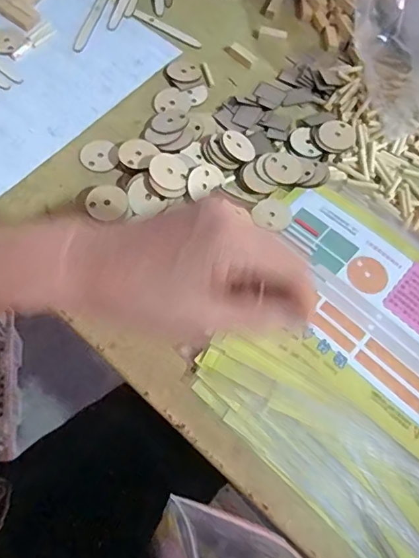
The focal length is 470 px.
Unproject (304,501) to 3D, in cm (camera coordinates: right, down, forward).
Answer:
(6.6, 15.5, 33.6)

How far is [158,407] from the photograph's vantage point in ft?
1.156

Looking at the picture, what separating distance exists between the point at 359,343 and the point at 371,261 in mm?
76

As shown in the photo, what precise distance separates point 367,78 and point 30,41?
0.346 metres

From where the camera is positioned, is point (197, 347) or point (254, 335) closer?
point (254, 335)

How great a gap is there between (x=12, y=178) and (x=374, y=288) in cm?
32.4

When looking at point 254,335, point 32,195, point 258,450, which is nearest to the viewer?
point 254,335

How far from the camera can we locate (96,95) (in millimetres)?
462

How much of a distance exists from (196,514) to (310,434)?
16.2 centimetres

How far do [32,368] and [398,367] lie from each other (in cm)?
92.5

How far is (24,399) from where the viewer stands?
1085 millimetres

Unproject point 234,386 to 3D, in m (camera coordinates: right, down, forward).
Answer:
(0.019, 0.080, 0.357)

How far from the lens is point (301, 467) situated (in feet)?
1.122

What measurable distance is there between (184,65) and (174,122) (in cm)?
8.3

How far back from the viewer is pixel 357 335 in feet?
1.223

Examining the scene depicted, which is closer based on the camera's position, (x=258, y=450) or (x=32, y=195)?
(x=258, y=450)

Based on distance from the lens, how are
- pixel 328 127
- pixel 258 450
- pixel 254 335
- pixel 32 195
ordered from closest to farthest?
pixel 254 335 → pixel 258 450 → pixel 32 195 → pixel 328 127

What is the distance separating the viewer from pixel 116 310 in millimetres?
242

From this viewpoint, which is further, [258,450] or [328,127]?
[328,127]

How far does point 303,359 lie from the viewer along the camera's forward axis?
1.187ft

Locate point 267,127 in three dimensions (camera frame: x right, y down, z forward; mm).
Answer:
(56, -148, 457)

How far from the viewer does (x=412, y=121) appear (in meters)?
0.461

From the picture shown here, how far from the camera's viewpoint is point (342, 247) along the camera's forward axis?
407 millimetres
